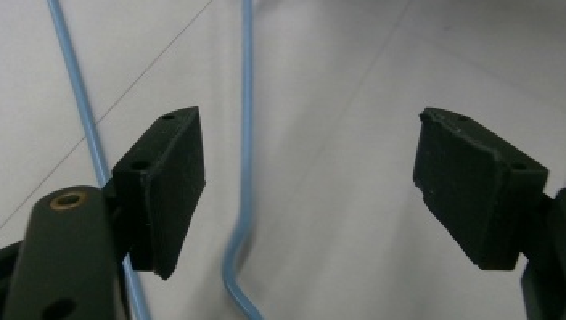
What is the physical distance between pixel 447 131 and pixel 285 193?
0.247 feet

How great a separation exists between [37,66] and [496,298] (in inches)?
9.02

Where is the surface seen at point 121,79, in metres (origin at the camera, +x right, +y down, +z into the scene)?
(-0.077, -0.038, 0.167)

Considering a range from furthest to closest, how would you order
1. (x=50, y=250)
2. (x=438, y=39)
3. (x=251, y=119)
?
1. (x=438, y=39)
2. (x=251, y=119)
3. (x=50, y=250)

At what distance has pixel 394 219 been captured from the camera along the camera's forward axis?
0.150m

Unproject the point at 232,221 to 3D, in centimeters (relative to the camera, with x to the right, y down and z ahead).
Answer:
(-2.1, 2.5, 14.5)

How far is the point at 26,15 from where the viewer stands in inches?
6.94

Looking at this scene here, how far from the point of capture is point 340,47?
0.182 m

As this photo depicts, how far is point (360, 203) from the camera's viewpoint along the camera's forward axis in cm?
15.2

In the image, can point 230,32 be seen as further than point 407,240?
Yes

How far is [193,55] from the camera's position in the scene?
174 millimetres

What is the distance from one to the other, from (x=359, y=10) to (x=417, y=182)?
4.75 inches

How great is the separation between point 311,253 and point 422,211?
0.174 ft

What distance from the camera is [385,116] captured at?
16.9 cm

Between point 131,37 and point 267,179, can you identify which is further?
point 131,37

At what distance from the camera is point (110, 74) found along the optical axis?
167 millimetres

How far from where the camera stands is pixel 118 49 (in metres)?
0.173

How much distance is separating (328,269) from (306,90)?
8.4 cm

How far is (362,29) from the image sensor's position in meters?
0.188

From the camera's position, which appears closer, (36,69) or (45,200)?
(45,200)

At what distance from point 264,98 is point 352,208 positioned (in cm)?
6.6

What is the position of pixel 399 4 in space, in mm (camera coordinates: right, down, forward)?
(66, -88, 196)

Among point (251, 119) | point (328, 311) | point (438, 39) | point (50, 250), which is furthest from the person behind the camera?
point (438, 39)
